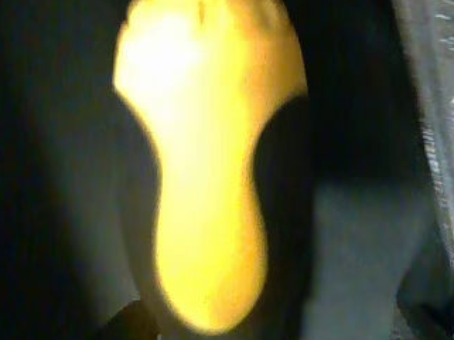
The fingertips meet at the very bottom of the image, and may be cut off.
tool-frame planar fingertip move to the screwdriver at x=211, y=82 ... 0.7 centimeters to the left and 5.6 centimeters up
